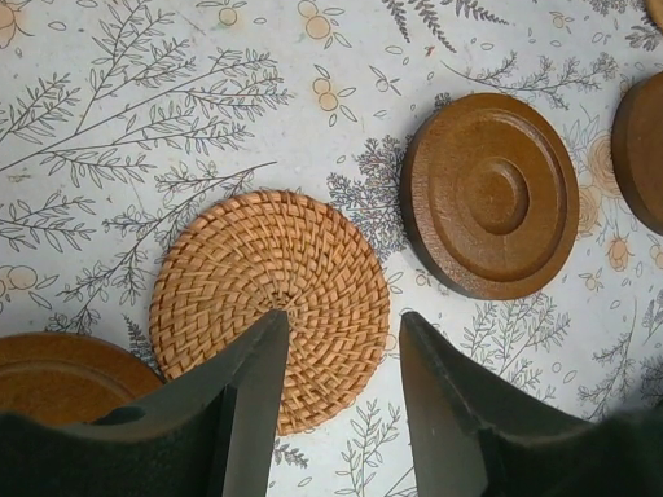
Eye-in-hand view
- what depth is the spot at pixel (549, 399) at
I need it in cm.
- I'd say 27.5 centimeters.
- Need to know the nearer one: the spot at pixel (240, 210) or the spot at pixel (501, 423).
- Going with the spot at pixel (501, 423).
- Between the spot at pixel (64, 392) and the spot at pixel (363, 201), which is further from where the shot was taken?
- That would be the spot at pixel (363, 201).
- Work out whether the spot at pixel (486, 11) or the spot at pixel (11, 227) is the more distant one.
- The spot at pixel (486, 11) is more distant.
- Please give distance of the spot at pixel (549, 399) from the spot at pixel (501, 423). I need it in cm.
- 23.8 centimeters or so.
